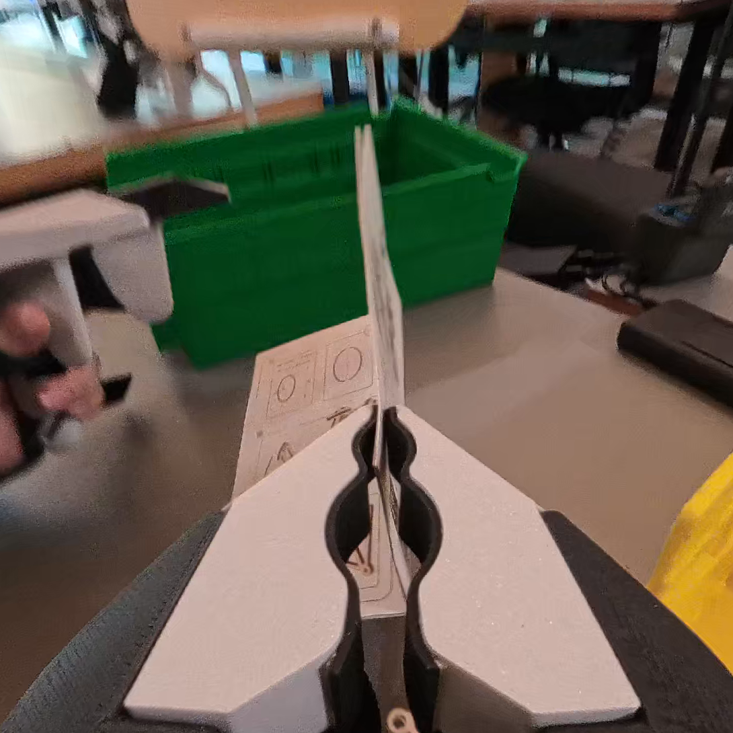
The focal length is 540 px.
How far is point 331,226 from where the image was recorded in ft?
1.29

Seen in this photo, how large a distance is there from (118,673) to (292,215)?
33.8 centimetres

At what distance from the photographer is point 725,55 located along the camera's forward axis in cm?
137.1

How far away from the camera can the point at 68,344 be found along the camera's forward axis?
0.23 m

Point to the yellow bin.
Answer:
(719,519)

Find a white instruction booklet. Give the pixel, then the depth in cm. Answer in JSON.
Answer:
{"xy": [380, 302], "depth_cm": 15.9}

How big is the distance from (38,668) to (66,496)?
110 mm

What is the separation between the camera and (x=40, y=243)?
0.21 metres

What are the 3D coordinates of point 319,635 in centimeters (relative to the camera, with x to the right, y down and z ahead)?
(-0.6, 3.7, 6.9)

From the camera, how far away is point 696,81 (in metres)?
1.79

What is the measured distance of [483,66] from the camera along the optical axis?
2.81 m

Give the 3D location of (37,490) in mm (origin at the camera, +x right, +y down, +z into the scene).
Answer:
(-199, 79, 328)

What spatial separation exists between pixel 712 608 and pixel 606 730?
0.715ft

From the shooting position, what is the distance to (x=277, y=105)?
82.6 cm

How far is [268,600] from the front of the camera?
0.07m

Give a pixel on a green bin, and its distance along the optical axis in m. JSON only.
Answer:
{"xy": [300, 247], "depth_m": 0.391}
